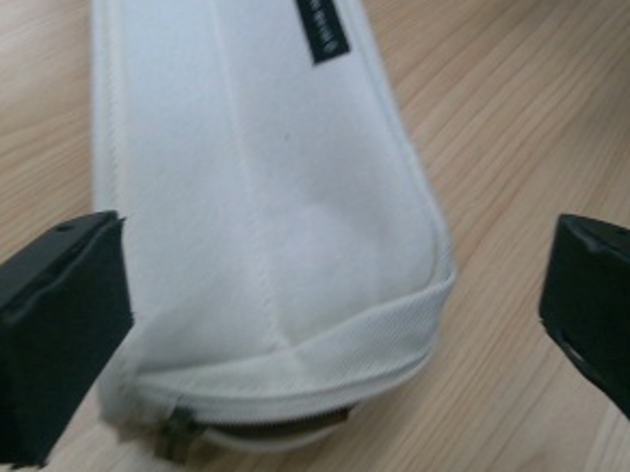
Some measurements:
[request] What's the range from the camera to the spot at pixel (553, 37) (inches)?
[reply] 10.1
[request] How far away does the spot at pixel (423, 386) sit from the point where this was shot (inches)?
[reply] 6.3
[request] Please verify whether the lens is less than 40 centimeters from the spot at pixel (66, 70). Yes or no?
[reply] Yes
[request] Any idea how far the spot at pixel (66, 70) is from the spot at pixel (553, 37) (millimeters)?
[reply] 249
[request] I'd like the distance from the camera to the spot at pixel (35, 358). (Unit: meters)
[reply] 0.066
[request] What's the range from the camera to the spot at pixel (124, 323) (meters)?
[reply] 0.090
